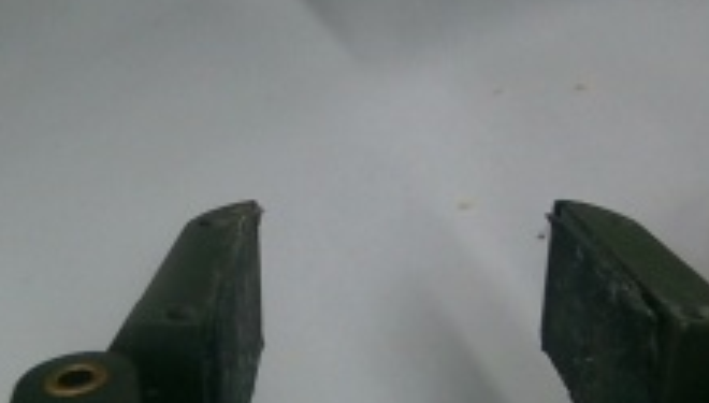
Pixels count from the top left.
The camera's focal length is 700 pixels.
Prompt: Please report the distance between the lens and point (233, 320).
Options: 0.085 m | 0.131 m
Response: 0.085 m

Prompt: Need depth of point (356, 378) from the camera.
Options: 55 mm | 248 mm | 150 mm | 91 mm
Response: 150 mm

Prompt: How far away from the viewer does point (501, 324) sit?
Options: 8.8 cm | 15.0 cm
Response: 15.0 cm

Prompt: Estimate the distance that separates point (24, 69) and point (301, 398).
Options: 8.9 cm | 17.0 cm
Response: 17.0 cm

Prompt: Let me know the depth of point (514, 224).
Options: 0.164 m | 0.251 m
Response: 0.164 m

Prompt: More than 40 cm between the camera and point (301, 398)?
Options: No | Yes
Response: No

